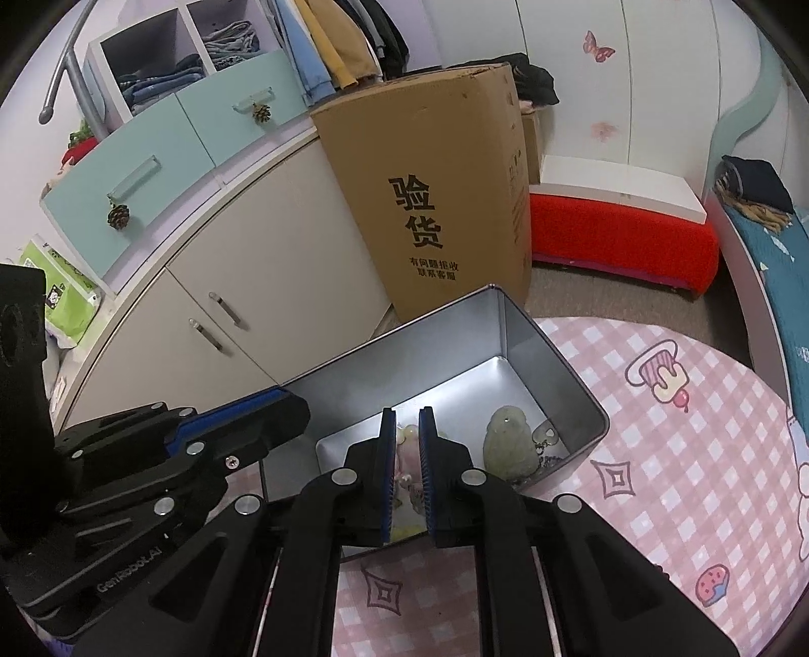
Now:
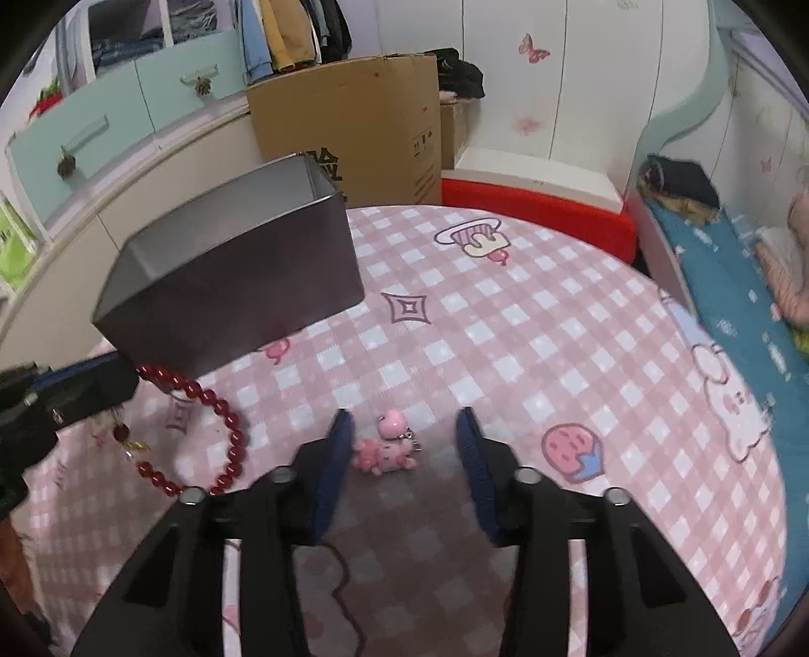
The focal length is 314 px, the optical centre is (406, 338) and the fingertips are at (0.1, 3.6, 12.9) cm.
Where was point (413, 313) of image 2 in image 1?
[621, 485]
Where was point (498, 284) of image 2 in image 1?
[683, 438]
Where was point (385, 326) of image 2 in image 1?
[598, 501]
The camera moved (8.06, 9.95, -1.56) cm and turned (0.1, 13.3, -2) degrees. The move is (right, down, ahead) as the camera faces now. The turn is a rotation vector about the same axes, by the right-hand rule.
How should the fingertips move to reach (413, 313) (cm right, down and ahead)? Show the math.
In image 1: (621, 485)
Lens distortion: too large to triangulate
Depth ≈ 17.0 cm
Right of the camera = (x - centre x) · depth / focal length = (413 - 406) · 17.0 / 314 = 0.4 cm
Down from the camera = (y - centre y) · depth / focal length = (313 - 338) · 17.0 / 314 = -1.4 cm
From the fingertips = (right, down, depth) - fingertips = (0.4, -1.4, 17.0) - (0.1, 3.6, 12.9) = (0.3, -5.0, 4.1) cm
Between the fingers? no
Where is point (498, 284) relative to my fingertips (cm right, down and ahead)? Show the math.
In image 1: (683, 438)
Lens distortion: too large to triangulate
Depth ≈ 17.8 cm
Right of the camera ≈ 5.5 cm
Down from the camera ≈ -3.2 cm
From the fingertips = (right, down, depth) - fingertips = (5.5, -3.2, 17.8) - (0.1, 3.6, 12.9) = (5.4, -6.8, 4.9) cm
Between the fingers? no
